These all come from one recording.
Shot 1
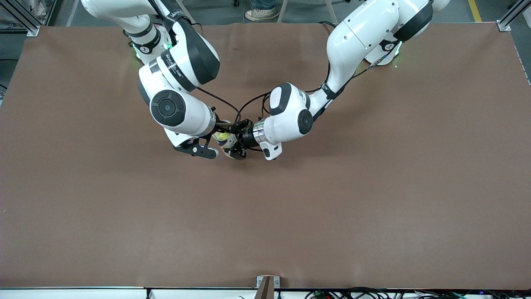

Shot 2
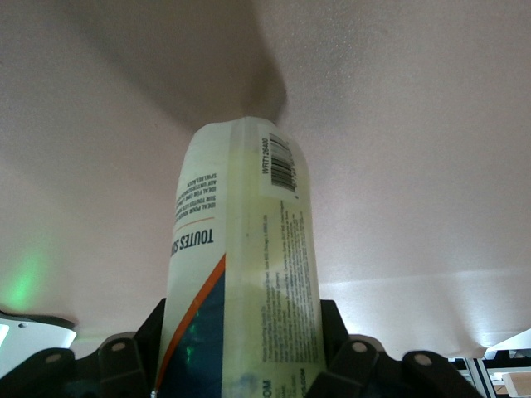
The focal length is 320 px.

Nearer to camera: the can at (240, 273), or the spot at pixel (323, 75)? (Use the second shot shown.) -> The can at (240, 273).
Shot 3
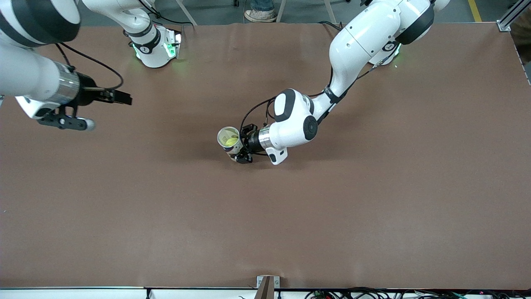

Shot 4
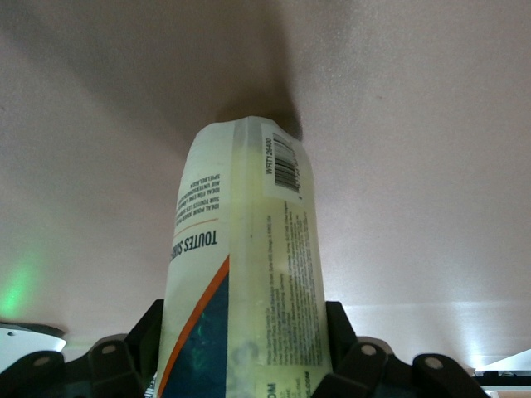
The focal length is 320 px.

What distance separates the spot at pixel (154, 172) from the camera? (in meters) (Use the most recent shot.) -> 0.217 meters.
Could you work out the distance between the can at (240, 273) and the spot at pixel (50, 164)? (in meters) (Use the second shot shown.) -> 0.203 meters.
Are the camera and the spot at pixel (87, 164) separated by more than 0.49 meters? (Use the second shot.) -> No.
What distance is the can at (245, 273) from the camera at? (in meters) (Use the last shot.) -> 0.112 meters.
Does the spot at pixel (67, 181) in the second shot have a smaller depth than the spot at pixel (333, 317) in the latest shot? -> No.
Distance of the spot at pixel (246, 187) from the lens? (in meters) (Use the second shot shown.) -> 0.131 meters.
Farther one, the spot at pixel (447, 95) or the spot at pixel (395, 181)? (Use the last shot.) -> The spot at pixel (395, 181).
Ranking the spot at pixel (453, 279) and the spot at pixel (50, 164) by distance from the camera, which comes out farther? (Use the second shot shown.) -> The spot at pixel (453, 279).
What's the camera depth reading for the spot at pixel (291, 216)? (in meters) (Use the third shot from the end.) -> 0.133 meters.
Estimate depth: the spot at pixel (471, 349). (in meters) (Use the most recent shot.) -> 0.701 meters.
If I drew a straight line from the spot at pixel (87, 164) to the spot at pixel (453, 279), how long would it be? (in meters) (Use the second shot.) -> 0.472 meters.
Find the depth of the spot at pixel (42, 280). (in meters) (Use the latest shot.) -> 0.375 meters.
